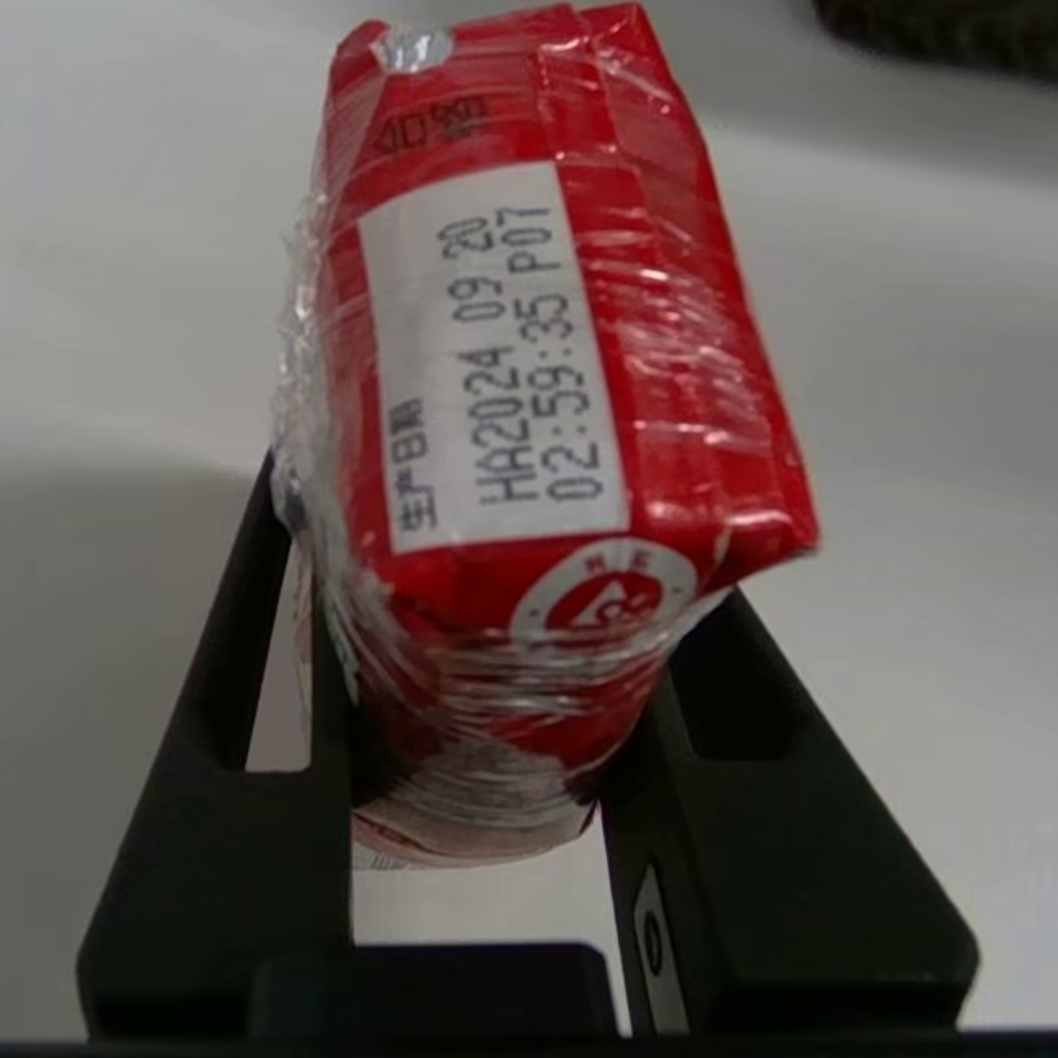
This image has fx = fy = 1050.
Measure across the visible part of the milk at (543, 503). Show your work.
True size ~ 7.3 cm
Opposite edges: (436, 28), (604, 773)
Size in the image = sqrt((604 - 436)**2 + (773 - 28)**2) = 764 px
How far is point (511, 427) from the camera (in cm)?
7.7
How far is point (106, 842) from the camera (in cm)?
14.6
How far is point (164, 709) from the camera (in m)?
0.156
